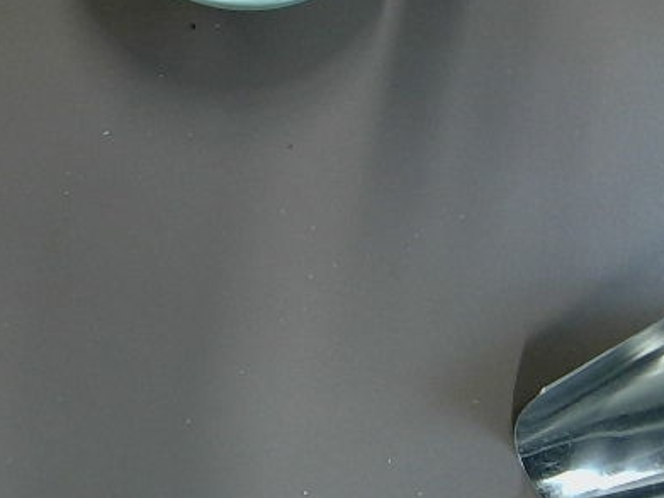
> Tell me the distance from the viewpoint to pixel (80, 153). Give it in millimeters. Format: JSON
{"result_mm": 330}
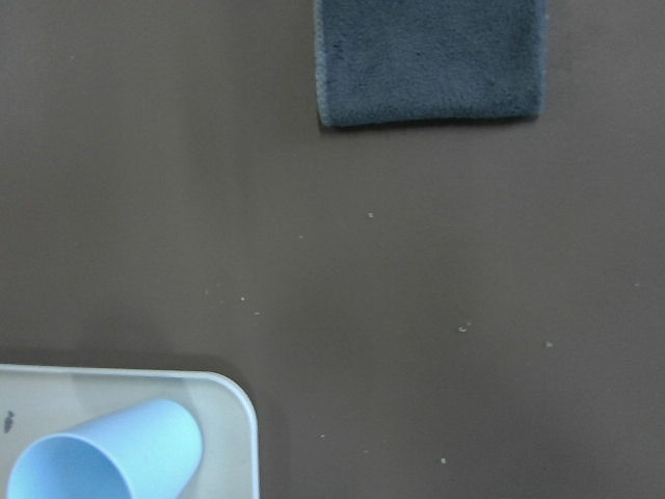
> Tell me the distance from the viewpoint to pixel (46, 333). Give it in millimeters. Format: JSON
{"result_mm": 350}
